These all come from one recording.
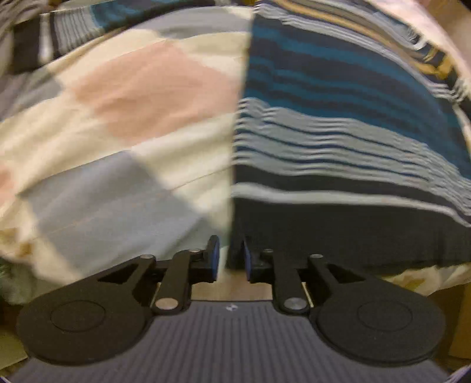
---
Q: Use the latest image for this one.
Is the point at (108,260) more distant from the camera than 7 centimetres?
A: yes
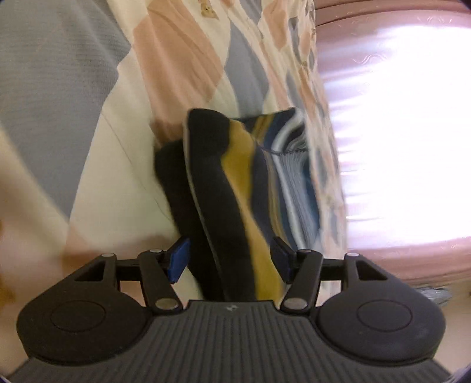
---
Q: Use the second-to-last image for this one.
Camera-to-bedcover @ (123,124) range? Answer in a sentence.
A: The camera's distance to the bedcover @ (123,124) comes out to 17.7 centimetres.
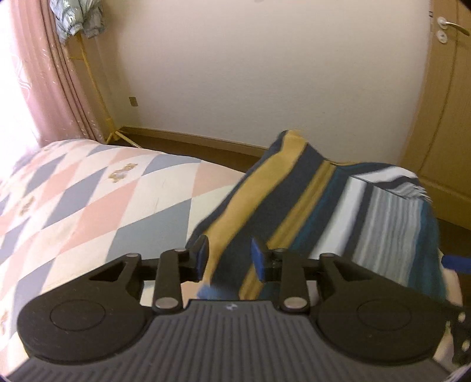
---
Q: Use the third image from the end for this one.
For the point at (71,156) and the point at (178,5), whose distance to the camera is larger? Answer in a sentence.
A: Between the point at (71,156) and the point at (178,5), the object deeper in the scene is the point at (178,5).
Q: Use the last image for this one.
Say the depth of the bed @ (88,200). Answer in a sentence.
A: The bed @ (88,200) has a depth from the camera of 41.0 centimetres.
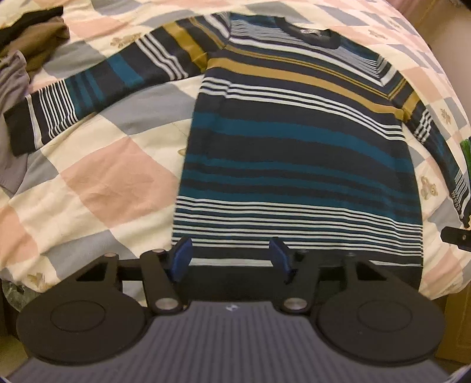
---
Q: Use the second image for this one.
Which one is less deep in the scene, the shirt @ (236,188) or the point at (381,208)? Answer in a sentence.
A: For the shirt @ (236,188) versus the point at (381,208), closer to the camera is the shirt @ (236,188).
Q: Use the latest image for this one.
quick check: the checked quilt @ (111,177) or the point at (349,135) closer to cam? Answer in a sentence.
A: Between the point at (349,135) and the checked quilt @ (111,177), the nearer to the camera turns out to be the checked quilt @ (111,177).
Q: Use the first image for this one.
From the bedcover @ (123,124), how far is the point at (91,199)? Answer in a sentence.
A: Between the bedcover @ (123,124) and the point at (91,199), the distance is 7.3 centimetres.
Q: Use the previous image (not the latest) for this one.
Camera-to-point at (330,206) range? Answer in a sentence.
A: By my estimate, the point at (330,206) is 20.6 centimetres from the camera.
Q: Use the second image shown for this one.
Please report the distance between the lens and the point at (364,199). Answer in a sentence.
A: From where the picture was taken, the point at (364,199) is about 153.4 centimetres away.
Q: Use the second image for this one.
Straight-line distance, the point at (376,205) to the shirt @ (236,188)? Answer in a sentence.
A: The distance separating the point at (376,205) and the shirt @ (236,188) is roughly 174.3 centimetres.
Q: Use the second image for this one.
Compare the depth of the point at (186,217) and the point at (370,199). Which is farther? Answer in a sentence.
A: Of the point at (186,217) and the point at (370,199), the one sitting further away is the point at (370,199).
